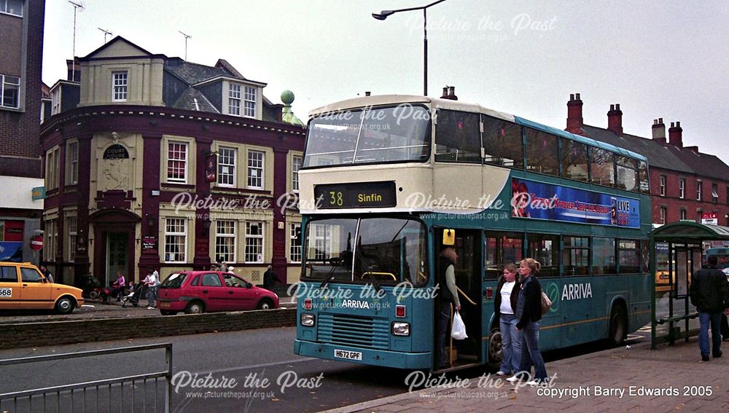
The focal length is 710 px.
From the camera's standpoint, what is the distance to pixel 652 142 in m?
63.0

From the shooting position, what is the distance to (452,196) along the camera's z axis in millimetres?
11047

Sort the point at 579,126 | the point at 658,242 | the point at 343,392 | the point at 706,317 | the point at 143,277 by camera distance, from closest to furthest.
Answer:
the point at 343,392
the point at 706,317
the point at 658,242
the point at 143,277
the point at 579,126

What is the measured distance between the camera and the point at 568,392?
9469 millimetres

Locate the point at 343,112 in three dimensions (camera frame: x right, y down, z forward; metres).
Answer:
(-0.34, -1.55, 11.73)

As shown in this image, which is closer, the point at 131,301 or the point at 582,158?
the point at 582,158

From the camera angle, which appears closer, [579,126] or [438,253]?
[438,253]

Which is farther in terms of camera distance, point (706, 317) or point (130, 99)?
point (130, 99)

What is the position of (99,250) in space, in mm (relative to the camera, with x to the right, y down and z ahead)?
(-12535, 2069, 33594)

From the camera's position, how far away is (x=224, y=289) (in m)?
23.4

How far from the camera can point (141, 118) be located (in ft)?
112

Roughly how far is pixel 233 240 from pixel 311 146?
25.9 metres

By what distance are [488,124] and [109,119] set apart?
26.5 m

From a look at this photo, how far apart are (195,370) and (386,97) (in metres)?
5.51

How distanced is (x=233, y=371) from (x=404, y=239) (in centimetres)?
379

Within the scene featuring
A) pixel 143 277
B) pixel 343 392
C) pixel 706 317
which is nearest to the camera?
pixel 343 392

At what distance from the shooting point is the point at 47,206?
38.8 metres

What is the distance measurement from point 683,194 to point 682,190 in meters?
0.38

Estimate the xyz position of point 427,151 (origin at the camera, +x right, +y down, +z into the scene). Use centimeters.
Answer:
(96, -83, 1077)

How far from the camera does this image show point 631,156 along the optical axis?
17.0 meters

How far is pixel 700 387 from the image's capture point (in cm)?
982

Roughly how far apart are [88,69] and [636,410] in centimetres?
3277

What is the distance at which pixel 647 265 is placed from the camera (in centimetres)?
1750
